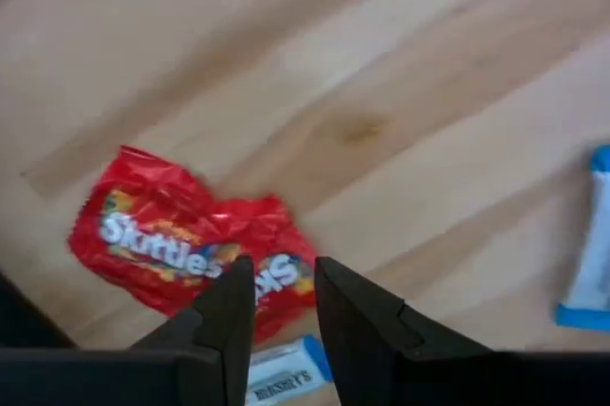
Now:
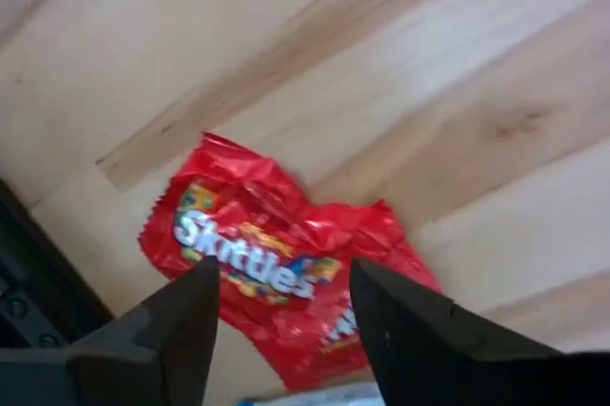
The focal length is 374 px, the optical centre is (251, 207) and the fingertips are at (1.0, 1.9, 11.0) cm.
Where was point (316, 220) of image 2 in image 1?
[220, 213]
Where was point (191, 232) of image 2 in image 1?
[115, 231]
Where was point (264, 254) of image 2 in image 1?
[178, 244]
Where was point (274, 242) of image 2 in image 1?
[185, 233]
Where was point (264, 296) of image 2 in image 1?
[181, 280]
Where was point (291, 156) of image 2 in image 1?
[195, 162]
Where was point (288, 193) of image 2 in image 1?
[195, 193]
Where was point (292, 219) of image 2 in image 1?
[200, 213]
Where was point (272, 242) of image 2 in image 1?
[184, 233]
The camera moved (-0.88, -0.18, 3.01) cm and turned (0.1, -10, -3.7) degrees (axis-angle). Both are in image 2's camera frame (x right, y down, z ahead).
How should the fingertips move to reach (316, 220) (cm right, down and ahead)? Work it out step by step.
Same point in image 1: (220, 213)
Lens distortion: small
Without the rotation = (220, 213) rotated by (-0.1, 10, 3.7) degrees = (285, 214)
Disparity in x = 285 - 316 = -31 px
Pixels from centre = 285 - 251 = 34 px
Depth = (focal length * move right - pixels from centre * move ahead) / disparity = (374 * (-0.88) - 34 * 3.01) / (-31) = (-329.12 - 102.34) / (-31) = -431.46 / (-31) = 13.9 cm
Right of the camera = (x - centre x) * depth / focal length = (316 - 251) * 13.9 / 374 = 2.4 cm
Down from the camera = (y - centre y) * depth / focal length = (220 - 207) * 13.9 / 374 = 0.5 cm
Offset = (right, down, depth) - fingertips = (2.4, 0.5, 13.9) - (1.0, 1.9, 11.0) = (1.4, -1.4, 2.9) cm
Between the fingers? no
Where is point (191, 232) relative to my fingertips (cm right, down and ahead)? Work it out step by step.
Same point in image 1: (115, 231)
Lens distortion: small
Without the rotation = (115, 231) rotated by (-0.1, 10, 3.7) degrees = (184, 224)
Disparity in y = 224 - 232 = -8 px, too small to triangulate
Depth by eye: about 13.8 cm
Right of the camera = (x - centre x) * depth / focal length = (191 - 251) * 13.8 / 374 = -2.2 cm
Down from the camera = (y - centre y) * depth / focal length = (232 - 207) * 13.8 / 374 = 0.9 cm
Offset = (right, down, depth) - fingertips = (-2.2, 0.9, 13.8) - (1.0, 1.9, 11.0) = (-3.2, -1.0, 2.8) cm
Between the fingers? no
